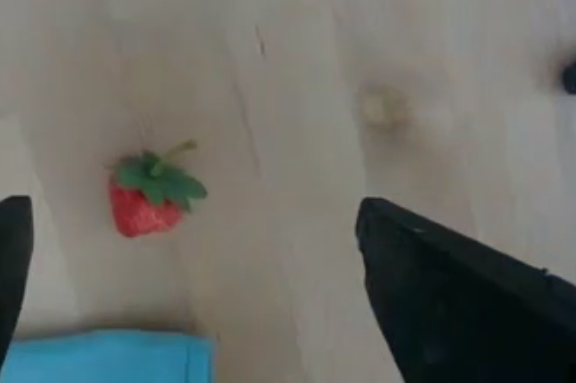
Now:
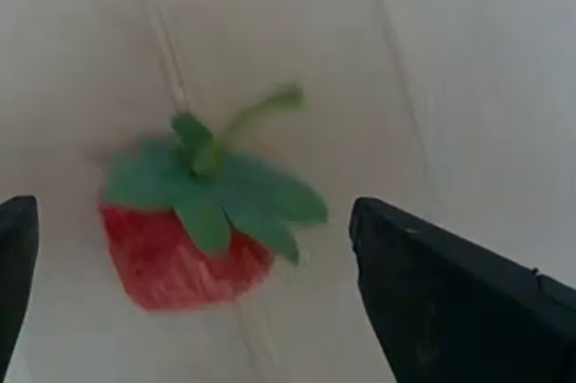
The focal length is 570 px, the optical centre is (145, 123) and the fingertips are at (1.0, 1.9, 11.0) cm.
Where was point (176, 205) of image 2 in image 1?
[143, 189]
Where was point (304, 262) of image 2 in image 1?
[200, 214]
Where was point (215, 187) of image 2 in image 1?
[160, 181]
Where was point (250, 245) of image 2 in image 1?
[173, 206]
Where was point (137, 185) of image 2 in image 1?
[125, 179]
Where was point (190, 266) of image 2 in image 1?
[148, 216]
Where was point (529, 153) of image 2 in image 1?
[305, 168]
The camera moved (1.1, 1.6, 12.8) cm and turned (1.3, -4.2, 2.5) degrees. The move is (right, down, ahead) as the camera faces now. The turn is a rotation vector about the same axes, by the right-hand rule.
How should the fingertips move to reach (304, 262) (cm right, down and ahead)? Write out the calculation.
Same point in image 1: (200, 214)
Lens distortion: small
Corrected for the turn = (200, 214) rotated by (-1.3, 4.2, -2.5) degrees = (247, 225)
Disparity in x = 247 - 304 = -57 px
Pixels from centre = 247 - 145 = 102 px
Depth = (focal length * move right - pixels from centre * move ahead) / disparity = (570 * 1.1 - 102 * 12.8) / (-57) = (627 - 1305.6) / (-57) = -678.6 / (-57) = 11.9 cm
Right of the camera = (x - centre x) * depth / focal length = (304 - 145) * 11.9 / 570 = 3.3 cm
Down from the camera = (y - centre y) * depth / focal length = (262 - 123) * 11.9 / 570 = 2.9 cm
Offset = (right, down, depth) - fingertips = (3.3, 2.9, 11.9) - (1.0, 1.9, 11.0) = (2.3, 1.0, 0.9) cm
If I closed now, would that point be between the fingertips? maybe
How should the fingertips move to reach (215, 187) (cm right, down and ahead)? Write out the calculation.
Same point in image 1: (160, 181)
Lens distortion: small, but the point shifts too little to triangulate reliably
Depth by eye ≈ 10.5 cm
Right of the camera = (x - centre x) * depth / focal length = (215 - 145) * 10.5 / 570 = 1.3 cm
Down from the camera = (y - centre y) * depth / focal length = (187 - 123) * 10.5 / 570 = 1.2 cm
Offset = (right, down, depth) - fingertips = (1.3, 1.2, 10.5) - (1.0, 1.9, 11.0) = (0.3, -0.7, -0.5) cm
If I closed now, would that point be between the fingertips? yes
